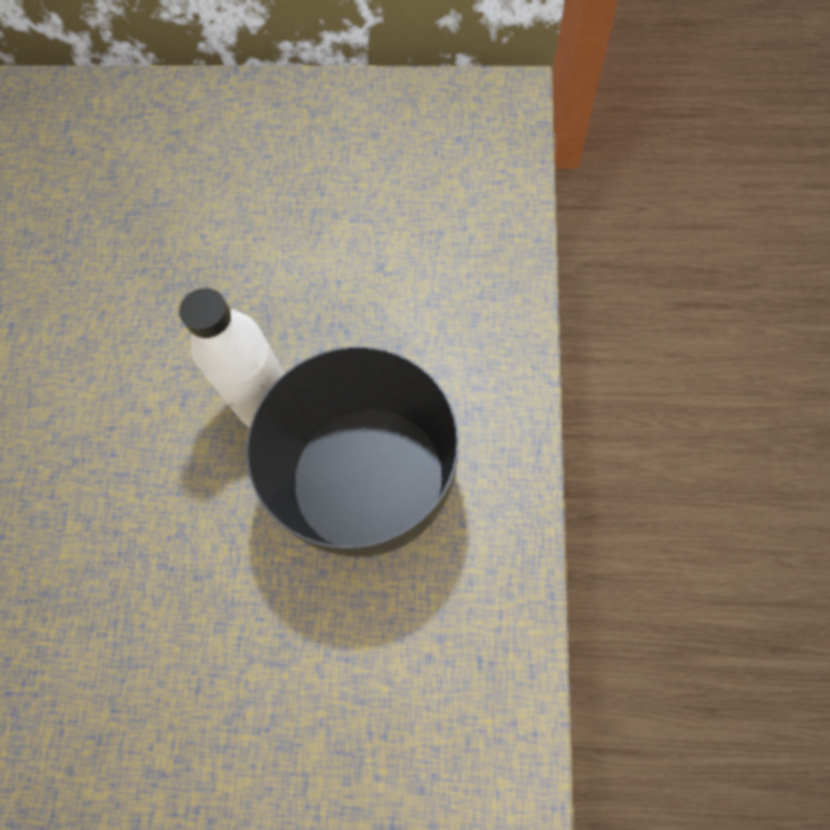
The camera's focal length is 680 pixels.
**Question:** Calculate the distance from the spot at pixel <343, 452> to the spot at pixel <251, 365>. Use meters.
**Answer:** Around 0.12 meters.

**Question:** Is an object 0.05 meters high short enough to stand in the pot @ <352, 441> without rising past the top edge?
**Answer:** Yep.

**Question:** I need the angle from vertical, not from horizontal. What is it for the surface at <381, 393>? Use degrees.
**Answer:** Around 13°.

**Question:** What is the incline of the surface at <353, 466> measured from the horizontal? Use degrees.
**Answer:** Around 0°.

